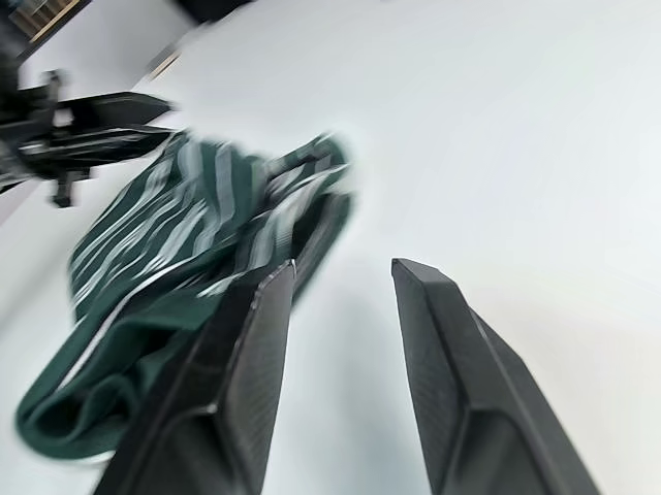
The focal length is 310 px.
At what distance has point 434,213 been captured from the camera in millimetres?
161

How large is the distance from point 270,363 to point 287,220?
0.429 feet

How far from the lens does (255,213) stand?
20.6cm

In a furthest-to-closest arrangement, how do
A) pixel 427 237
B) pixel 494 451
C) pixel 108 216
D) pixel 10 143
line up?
pixel 108 216, pixel 10 143, pixel 427 237, pixel 494 451

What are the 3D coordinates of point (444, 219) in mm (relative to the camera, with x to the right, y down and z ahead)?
(56, -22, 157)

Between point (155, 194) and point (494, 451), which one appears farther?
point (155, 194)

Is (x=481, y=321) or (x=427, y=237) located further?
(x=427, y=237)

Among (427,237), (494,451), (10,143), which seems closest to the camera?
(494,451)

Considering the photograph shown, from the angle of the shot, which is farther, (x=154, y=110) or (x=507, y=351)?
(x=154, y=110)

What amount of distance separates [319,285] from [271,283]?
0.09m

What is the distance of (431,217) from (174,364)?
13.7cm

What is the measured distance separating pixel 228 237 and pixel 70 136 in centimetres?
15.7

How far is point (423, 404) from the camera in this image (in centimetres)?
6.9

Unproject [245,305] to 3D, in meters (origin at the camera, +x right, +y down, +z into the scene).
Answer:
(-0.019, 0.009, 0.066)

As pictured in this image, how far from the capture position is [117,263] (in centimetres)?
27.0

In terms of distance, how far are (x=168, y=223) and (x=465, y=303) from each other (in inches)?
10.09

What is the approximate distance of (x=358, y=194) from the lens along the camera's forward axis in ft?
0.62

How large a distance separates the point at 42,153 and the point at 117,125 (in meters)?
0.06

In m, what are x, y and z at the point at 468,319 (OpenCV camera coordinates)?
(0.028, 0.012, 0.064)

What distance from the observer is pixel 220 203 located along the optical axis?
22.6cm

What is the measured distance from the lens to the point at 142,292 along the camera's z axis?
7.66 inches

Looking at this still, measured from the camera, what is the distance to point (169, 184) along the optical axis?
29.0 centimetres

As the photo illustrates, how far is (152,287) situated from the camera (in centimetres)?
19.5
